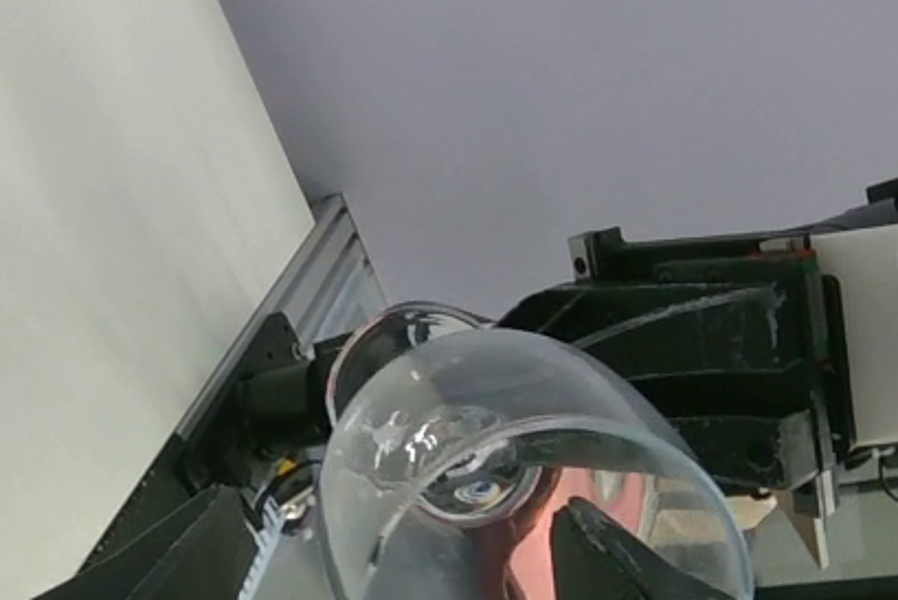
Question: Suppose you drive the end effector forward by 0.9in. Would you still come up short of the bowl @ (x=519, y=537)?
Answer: no

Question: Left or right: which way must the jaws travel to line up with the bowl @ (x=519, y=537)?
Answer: Right, judging by the image.

